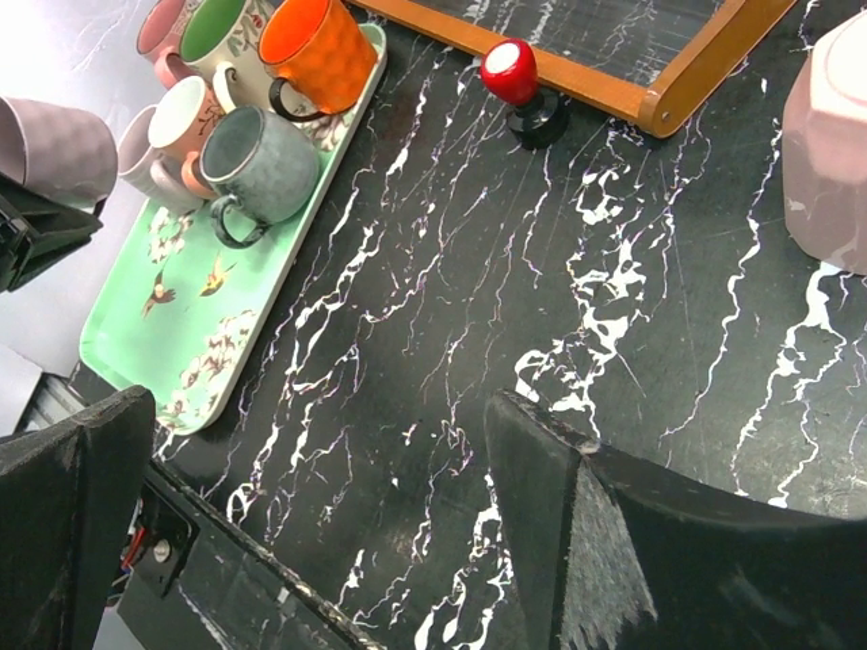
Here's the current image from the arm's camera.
**Looking at a transparency of this image from its reverse side, is the mug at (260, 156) to the right or left?**
right

**If the image is given a quarter turn counterclockwise, would the red-knobbed black peg end up above or below the mug?**
above

**Should the gripper head left in the camera's view if it wants to get sideways closer to the red-knobbed black peg?**
no

